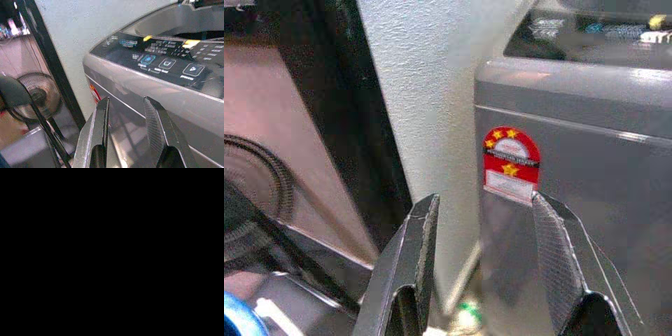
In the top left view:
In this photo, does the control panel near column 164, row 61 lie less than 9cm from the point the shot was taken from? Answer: no
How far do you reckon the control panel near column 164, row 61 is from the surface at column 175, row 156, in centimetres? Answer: roughly 14.5cm
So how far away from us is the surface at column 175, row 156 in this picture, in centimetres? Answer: Roughly 6.6cm from the viewpoint.
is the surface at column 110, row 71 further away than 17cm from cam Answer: yes
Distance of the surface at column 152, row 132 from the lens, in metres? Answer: The surface at column 152, row 132 sits about 0.087m away.
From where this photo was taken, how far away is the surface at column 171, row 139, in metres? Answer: Around 0.070m.
